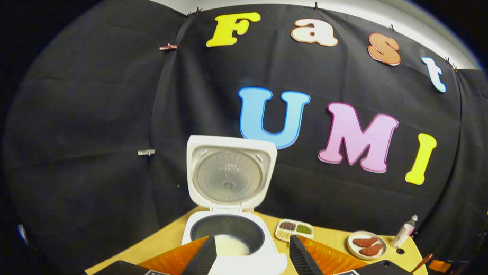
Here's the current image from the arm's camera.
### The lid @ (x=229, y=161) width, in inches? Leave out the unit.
9.5

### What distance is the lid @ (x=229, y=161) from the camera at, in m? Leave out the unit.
0.453

